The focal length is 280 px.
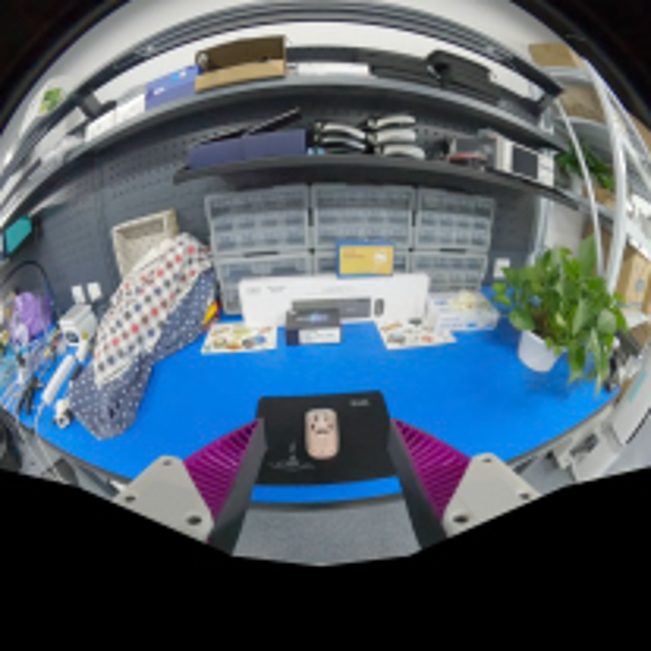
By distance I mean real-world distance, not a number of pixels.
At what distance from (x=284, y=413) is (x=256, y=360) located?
0.197 m

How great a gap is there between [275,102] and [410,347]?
83.9 centimetres

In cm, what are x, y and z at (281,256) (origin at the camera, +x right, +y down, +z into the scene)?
(-12.5, -19.6, 76.0)

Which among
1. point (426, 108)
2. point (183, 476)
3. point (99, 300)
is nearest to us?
point (183, 476)

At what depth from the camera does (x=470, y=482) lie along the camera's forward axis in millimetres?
80

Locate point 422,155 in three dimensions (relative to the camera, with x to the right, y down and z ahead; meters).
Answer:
(0.247, -0.423, 0.562)

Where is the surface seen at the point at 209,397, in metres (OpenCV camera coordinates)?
(-0.259, 0.163, 0.564)

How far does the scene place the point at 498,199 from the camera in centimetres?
82.7

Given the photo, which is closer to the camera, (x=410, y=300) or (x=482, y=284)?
(x=410, y=300)

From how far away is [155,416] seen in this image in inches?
19.69

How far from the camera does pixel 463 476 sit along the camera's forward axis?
0.086 m

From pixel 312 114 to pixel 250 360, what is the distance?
74.9cm

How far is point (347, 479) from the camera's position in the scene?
40.2cm

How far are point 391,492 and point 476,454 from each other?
18.0 cm

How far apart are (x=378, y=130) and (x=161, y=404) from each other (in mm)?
853

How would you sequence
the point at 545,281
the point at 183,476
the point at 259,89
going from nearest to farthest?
the point at 183,476
the point at 259,89
the point at 545,281

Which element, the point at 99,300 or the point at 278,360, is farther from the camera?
the point at 99,300

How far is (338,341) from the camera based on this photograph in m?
0.725

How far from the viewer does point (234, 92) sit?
0.471 metres

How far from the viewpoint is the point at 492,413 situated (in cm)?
49.1

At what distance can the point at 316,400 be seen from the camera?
55.8 cm

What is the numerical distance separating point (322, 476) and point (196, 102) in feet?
2.951

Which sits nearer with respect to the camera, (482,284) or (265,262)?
(265,262)
